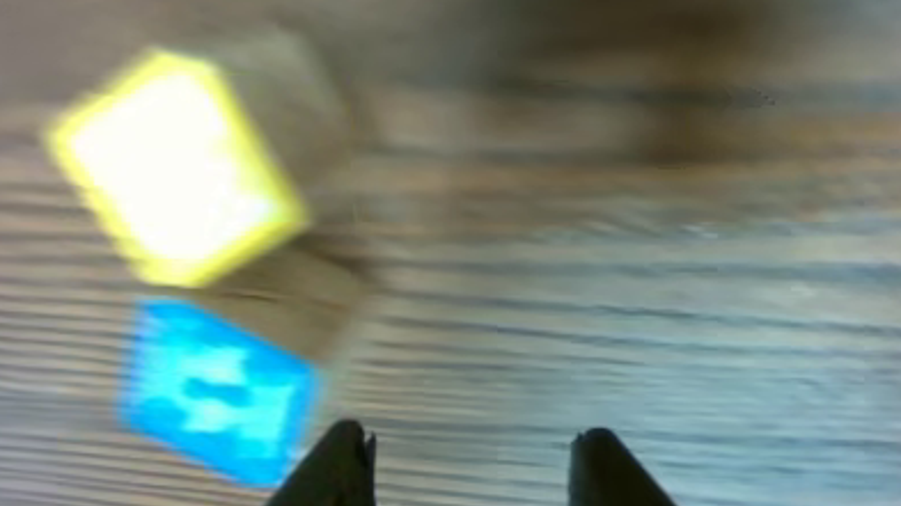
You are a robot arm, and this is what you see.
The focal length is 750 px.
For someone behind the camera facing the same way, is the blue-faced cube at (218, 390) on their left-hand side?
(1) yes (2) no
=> (1) yes
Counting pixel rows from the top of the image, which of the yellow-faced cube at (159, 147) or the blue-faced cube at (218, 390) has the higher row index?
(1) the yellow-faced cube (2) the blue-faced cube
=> (2) the blue-faced cube
